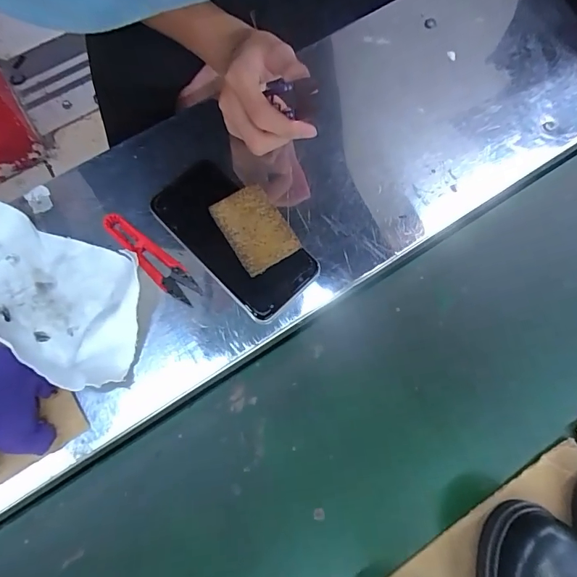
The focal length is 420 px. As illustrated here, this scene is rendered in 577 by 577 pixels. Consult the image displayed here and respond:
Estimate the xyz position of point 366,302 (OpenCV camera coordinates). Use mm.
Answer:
(69, 13, 376)

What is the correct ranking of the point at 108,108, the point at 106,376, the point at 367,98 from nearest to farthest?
the point at 106,376 < the point at 367,98 < the point at 108,108

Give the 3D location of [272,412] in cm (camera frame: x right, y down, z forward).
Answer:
(-1.4, 10.3, 35.3)

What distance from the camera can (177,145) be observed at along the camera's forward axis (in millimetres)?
391

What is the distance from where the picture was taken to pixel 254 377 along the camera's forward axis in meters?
0.358

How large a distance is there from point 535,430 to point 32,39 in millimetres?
1614

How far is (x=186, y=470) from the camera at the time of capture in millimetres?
341

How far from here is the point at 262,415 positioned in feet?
1.155

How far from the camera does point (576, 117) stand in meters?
0.395

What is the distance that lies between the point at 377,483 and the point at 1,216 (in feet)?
1.236

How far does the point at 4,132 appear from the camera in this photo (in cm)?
105.9

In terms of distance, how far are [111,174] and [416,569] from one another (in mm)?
413

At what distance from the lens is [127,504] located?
0.334m

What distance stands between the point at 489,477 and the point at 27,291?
39.8 cm

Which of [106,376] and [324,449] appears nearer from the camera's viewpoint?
[106,376]

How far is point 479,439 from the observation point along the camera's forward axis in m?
0.352

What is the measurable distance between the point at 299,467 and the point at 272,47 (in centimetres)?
34.2

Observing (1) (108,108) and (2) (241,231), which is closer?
(2) (241,231)

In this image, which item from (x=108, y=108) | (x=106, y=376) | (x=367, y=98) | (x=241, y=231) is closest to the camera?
(x=106, y=376)

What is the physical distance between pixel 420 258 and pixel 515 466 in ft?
0.619

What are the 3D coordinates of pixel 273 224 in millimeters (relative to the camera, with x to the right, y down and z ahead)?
(-12, -53, 348)

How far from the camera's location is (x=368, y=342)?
0.370 m
